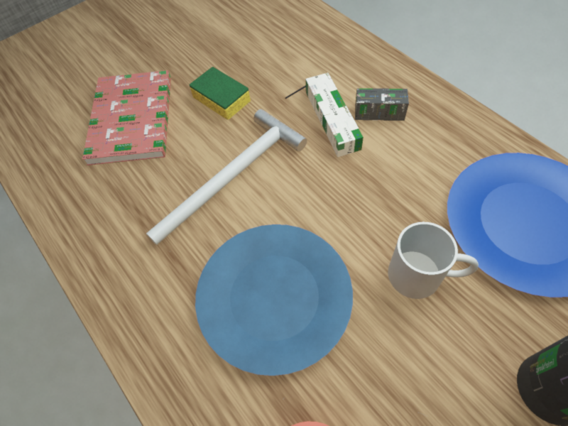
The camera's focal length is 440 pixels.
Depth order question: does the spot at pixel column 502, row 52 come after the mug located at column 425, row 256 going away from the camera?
yes
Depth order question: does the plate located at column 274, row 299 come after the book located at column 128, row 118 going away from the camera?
no
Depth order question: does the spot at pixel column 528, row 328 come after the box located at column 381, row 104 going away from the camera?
no
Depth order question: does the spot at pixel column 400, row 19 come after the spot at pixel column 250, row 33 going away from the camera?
yes
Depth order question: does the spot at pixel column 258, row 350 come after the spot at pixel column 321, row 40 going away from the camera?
no
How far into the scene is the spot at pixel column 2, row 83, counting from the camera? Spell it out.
ninety-three centimetres
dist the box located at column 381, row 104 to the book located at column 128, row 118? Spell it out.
forty-seven centimetres
